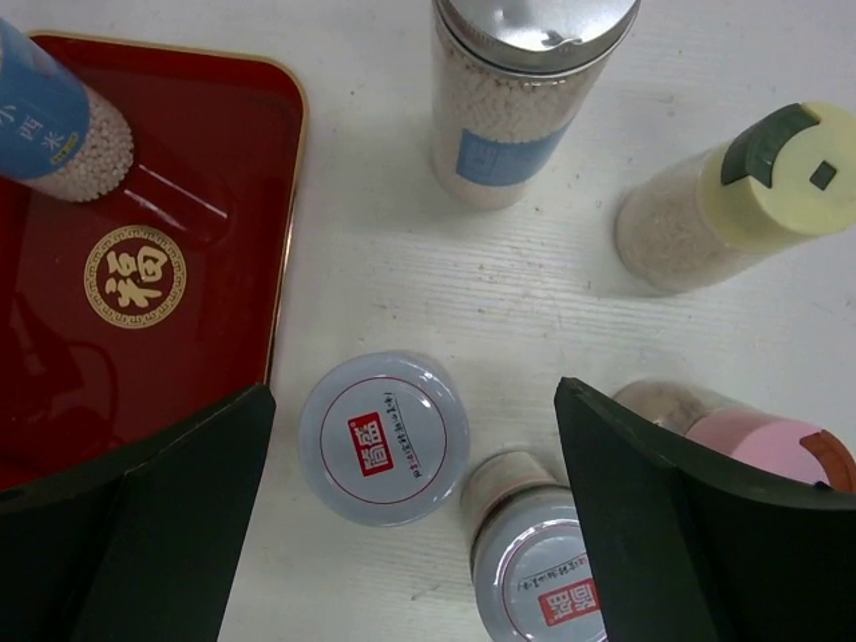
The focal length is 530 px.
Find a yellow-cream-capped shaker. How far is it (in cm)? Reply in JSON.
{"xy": [756, 201], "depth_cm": 17.6}
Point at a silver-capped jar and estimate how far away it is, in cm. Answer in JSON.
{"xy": [528, 80], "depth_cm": 14.9}
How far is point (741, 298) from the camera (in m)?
0.280
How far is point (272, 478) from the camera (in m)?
0.276
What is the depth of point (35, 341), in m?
0.278
